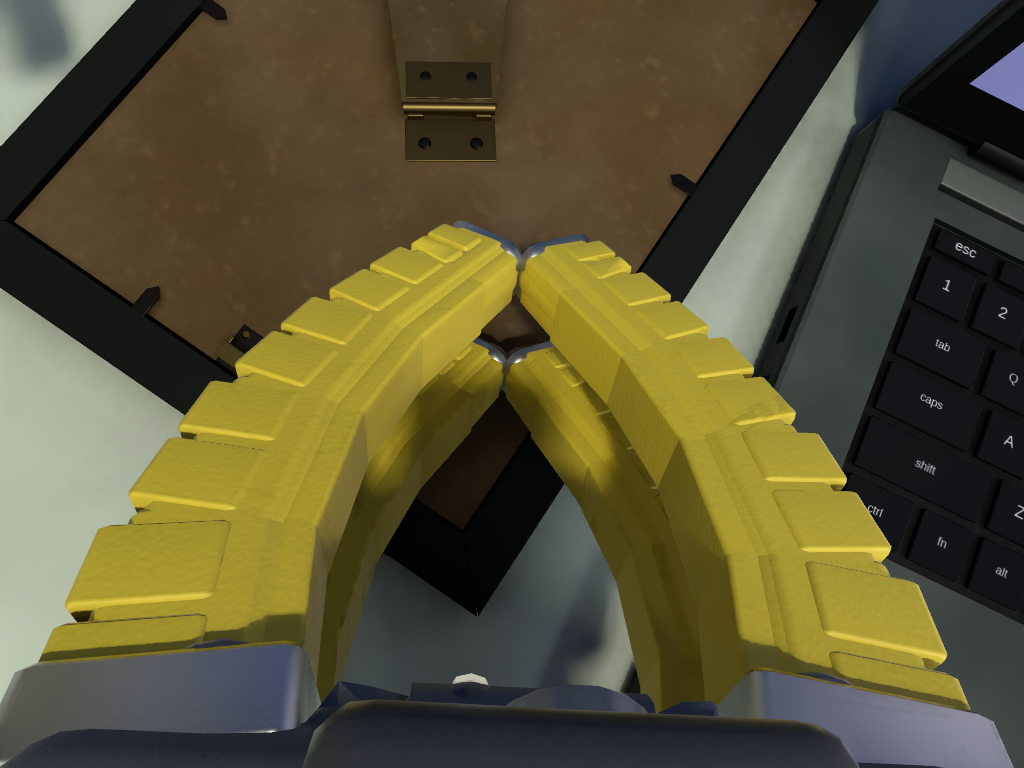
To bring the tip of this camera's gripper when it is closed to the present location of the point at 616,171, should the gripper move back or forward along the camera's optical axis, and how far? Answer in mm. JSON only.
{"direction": "forward", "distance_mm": 38}

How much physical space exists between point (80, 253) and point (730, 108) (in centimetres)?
20.5

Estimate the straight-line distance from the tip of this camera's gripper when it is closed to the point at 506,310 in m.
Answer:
0.03

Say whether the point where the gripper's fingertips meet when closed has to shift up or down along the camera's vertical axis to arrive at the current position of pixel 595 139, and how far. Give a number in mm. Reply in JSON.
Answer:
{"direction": "up", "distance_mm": 61}

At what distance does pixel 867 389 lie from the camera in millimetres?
178

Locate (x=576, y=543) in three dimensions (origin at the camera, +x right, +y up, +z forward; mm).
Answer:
(20, -50, 181)

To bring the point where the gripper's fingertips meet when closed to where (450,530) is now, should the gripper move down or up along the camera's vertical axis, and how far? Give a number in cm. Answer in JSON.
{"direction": "down", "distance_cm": 5.9}

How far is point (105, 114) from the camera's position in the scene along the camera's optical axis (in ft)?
0.57

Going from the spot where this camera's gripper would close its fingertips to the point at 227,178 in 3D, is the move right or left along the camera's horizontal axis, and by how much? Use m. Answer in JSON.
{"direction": "left", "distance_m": 0.085}

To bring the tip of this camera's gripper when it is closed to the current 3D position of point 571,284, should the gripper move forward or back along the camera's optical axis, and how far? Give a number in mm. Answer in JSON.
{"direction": "back", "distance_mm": 27}

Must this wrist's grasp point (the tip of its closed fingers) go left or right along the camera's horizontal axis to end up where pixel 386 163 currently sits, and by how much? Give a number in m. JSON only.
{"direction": "left", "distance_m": 0.038}

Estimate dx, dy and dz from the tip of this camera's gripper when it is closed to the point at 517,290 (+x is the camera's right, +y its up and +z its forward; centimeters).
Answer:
(0.1, 0.4, -1.3)

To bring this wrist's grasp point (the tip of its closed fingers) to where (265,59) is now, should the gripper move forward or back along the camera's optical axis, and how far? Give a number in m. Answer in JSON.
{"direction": "forward", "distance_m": 0.033}

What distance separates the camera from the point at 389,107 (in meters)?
0.18

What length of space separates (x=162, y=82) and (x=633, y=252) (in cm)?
15.3

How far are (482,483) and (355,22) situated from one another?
0.492ft

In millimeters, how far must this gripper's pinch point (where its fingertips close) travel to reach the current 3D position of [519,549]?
67

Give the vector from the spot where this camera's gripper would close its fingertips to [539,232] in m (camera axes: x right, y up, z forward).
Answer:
(0.009, 0.030, 0.033)

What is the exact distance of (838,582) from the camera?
70mm

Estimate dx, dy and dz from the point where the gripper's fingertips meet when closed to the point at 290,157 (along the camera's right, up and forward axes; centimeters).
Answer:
(-6.7, 5.2, 3.0)
